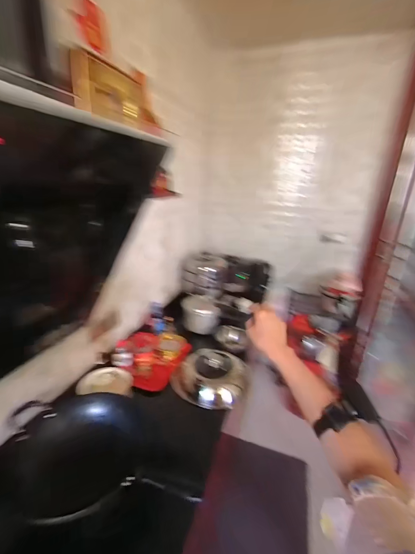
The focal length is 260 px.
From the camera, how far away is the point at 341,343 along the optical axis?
2178 mm

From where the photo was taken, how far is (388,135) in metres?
1.74

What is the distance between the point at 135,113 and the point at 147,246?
0.61 m

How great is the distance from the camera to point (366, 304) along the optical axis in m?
2.06

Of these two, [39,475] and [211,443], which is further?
[211,443]

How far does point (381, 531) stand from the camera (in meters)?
0.28

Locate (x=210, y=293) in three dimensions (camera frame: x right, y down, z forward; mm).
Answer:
(21, 113, 1749)

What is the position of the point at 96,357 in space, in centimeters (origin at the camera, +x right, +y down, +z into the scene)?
(-47.4, 34.5, 110.8)

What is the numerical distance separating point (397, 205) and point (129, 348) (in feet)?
5.81

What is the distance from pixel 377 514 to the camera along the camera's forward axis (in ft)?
0.96

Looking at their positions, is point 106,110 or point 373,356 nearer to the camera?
point 106,110

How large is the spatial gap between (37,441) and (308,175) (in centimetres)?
237.9

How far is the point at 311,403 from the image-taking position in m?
0.53

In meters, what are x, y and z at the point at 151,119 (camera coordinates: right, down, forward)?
(-0.236, -0.661, 1.090)

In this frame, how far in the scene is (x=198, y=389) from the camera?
1.14 metres

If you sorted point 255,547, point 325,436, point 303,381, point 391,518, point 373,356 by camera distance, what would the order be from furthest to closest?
point 373,356
point 255,547
point 303,381
point 325,436
point 391,518

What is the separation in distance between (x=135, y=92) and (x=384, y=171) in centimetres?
165.7

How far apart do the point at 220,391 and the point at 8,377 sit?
2.577 feet

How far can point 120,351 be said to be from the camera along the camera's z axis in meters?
1.21

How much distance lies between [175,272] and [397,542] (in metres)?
1.62

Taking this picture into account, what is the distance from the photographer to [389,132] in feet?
5.64

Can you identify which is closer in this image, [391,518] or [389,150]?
[391,518]

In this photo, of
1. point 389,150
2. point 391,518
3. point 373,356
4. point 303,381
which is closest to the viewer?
point 391,518
